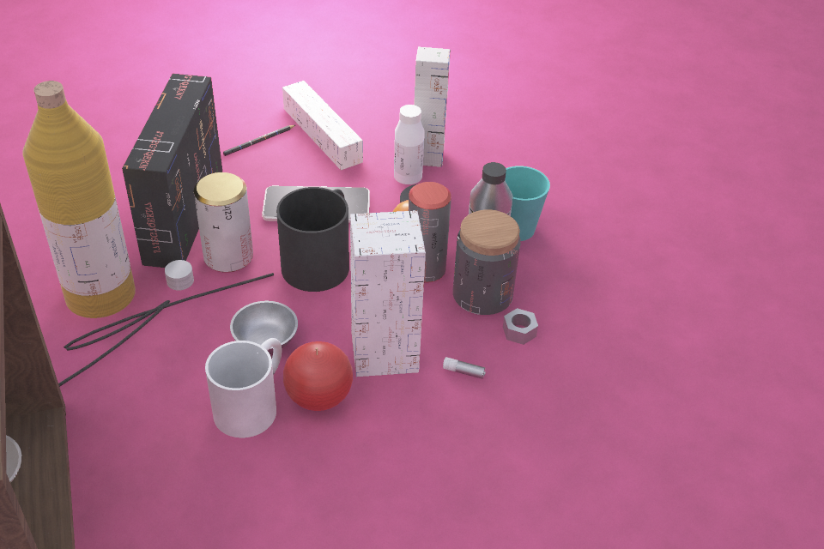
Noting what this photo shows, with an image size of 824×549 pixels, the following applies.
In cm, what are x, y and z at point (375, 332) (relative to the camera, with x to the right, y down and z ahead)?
(-4.2, 6.7, 116.5)

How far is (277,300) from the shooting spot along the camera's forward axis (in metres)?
1.305

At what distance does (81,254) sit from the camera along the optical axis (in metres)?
1.198

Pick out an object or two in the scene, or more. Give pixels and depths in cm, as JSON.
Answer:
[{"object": "can", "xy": [224, 221], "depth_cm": 127.5}, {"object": "pencil", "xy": [257, 140], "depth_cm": 154.4}]

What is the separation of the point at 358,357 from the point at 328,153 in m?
0.439

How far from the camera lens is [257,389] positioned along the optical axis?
1100mm

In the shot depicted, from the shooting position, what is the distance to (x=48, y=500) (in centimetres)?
106.0

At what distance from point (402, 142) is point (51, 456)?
638mm

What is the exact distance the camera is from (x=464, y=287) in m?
1.272

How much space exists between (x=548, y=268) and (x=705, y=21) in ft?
2.514

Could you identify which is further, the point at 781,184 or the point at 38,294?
the point at 781,184

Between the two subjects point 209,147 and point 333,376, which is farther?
point 209,147

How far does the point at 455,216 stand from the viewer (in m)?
1.438

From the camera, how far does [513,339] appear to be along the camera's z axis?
49.71 inches

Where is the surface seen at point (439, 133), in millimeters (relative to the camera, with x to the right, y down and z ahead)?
(39, -206, 1478)

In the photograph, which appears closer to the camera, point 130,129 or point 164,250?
point 164,250

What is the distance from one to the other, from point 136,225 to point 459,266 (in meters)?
0.416

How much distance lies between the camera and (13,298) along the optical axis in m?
1.024
